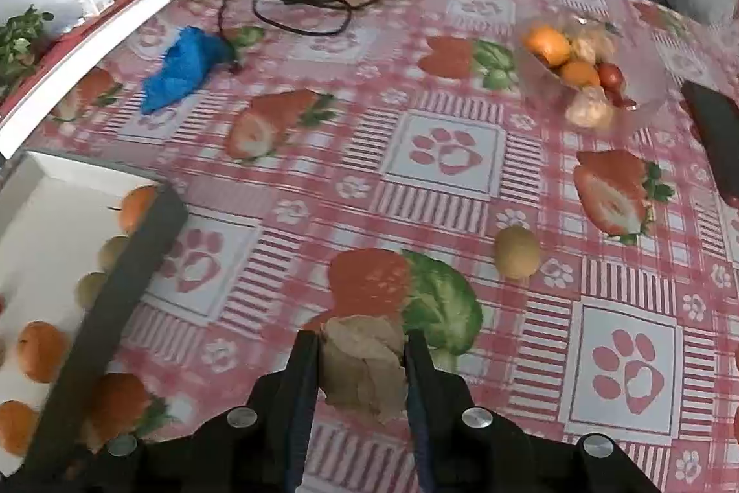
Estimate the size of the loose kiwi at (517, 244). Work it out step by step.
Real size: about 2.9 cm
Endpoints: (517, 224), (517, 282)
Size in pixels = 282 - 224 = 58 px
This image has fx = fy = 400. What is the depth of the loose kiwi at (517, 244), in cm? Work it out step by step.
Distance from the camera = focal length * real size / size in pixels = 400 * 2.9 / 58 = 20.0 cm
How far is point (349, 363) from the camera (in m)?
0.105
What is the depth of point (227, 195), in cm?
25.1
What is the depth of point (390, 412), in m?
0.110
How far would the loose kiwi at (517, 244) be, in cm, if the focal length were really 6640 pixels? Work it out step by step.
Distance from the camera = focal length * real size / size in pixels = 6640 * 2.9 / 58 = 332.0 cm
